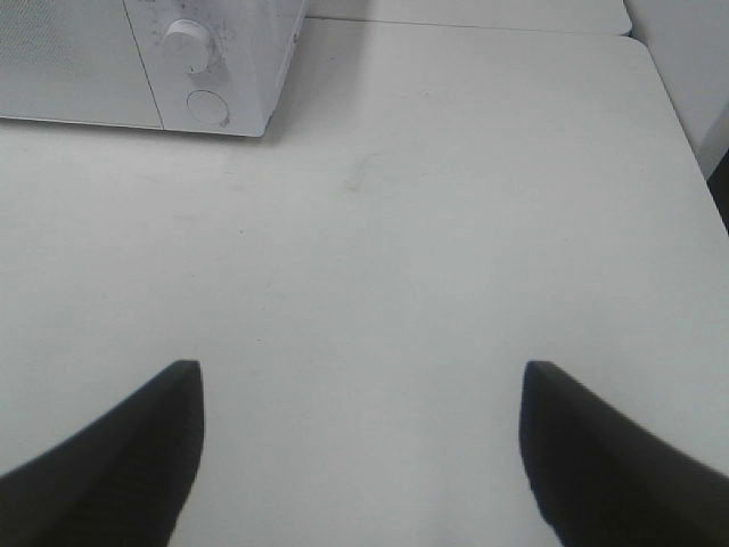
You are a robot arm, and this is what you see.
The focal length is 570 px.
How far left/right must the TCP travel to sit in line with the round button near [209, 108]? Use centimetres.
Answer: 12.7cm left
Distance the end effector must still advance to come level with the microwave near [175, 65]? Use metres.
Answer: 0.373m
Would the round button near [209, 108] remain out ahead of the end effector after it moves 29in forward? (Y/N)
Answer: N
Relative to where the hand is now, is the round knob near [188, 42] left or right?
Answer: left
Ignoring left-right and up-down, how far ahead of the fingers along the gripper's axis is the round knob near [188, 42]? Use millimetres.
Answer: 362mm
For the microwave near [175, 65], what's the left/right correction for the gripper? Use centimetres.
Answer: 14.0cm left
